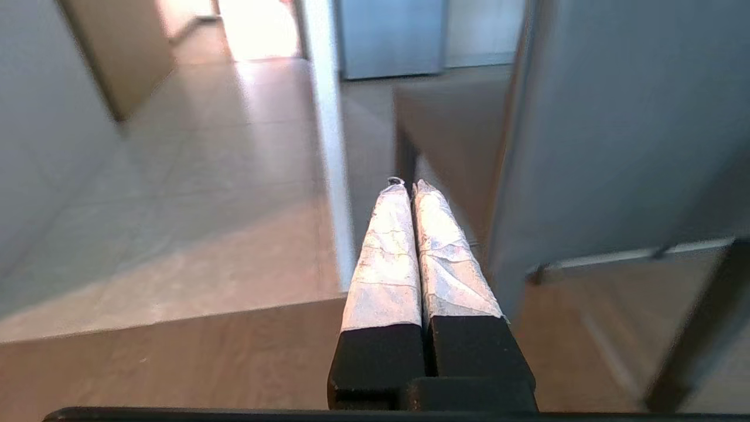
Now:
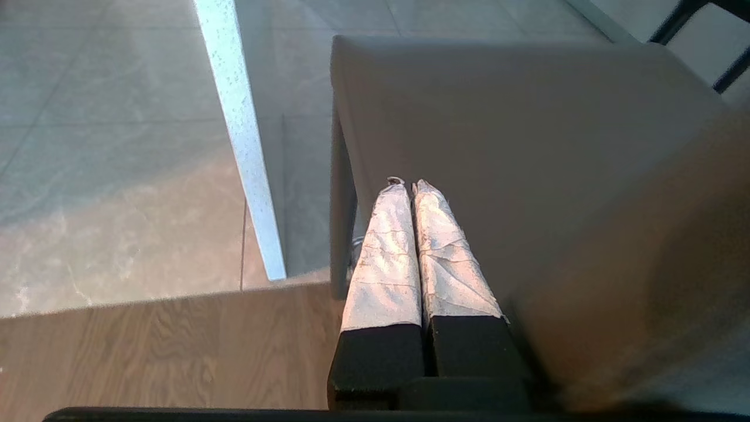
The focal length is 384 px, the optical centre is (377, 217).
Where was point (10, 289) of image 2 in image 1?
[147, 306]
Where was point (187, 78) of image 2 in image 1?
[264, 157]
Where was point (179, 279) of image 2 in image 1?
[271, 294]
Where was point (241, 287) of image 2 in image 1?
[320, 298]
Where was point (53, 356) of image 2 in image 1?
[181, 350]
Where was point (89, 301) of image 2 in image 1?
[204, 312]
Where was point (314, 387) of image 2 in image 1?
hidden
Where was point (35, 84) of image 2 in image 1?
[154, 170]
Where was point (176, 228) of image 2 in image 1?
[266, 259]
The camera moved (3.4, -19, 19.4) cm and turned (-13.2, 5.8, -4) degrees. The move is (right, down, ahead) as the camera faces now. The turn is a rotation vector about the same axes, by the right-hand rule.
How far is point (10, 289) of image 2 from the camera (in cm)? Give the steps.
In image 1: (147, 306)
Lens distortion: too large to triangulate
Depth: about 78.9 cm
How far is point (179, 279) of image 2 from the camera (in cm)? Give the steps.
In image 1: (271, 294)
Lens distortion: small
Corrected for the turn = (271, 294) rotated by (13.2, -5.8, 4) degrees = (228, 197)
Disparity in y = 197 - 279 = -82 px
Pixels from centre = 197 - 217 = -20 px
Depth = (focal length * move down - pixels from centre * move ahead) / disparity = (384 * (-19) - (-20) * 19.4) / (-82) = (-7296 - (-388)) / (-82) = -6908 / (-82) = 84.2 cm
